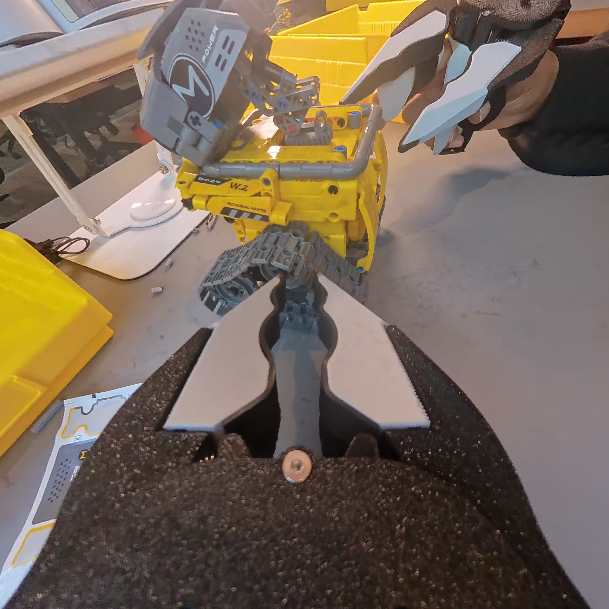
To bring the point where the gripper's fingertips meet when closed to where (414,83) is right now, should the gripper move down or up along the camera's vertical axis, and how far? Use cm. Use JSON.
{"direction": "up", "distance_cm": 18.1}

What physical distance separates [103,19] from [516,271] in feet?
1.290

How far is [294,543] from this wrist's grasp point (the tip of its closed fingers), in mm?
123

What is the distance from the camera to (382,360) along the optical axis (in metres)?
0.082

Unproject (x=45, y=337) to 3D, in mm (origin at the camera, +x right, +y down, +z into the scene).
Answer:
(-176, 22, 173)

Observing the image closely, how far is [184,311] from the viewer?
23.9cm

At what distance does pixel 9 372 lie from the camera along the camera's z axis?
16.0 centimetres

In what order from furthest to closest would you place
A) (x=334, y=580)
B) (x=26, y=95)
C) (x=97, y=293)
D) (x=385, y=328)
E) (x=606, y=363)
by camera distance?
(x=97, y=293), (x=26, y=95), (x=606, y=363), (x=385, y=328), (x=334, y=580)

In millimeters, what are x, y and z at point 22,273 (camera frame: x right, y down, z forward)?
(-225, -24, 204)

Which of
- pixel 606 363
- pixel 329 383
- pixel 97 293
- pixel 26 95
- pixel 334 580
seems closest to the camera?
pixel 334 580

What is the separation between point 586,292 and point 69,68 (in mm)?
429

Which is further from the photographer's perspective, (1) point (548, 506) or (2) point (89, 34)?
(2) point (89, 34)

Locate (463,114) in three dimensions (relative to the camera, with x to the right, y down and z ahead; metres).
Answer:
(0.112, -0.134, 0.180)

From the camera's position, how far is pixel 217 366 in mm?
80

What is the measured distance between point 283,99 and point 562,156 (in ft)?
1.028

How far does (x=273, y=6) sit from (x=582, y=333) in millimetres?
265

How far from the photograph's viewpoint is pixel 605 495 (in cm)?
12.6

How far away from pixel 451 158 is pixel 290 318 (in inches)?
11.95

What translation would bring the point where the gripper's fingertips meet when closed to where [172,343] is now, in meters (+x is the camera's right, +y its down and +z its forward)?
(-0.113, 0.047, 0.066)

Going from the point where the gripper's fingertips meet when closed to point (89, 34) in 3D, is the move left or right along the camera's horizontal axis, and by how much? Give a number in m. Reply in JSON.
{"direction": "left", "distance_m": 0.167}

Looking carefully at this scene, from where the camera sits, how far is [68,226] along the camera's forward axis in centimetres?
36.2

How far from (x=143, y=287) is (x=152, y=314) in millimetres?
43

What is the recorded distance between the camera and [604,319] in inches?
6.95

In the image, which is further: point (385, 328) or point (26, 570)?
point (26, 570)

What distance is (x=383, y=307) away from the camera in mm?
209

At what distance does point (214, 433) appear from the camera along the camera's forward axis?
0.062 meters
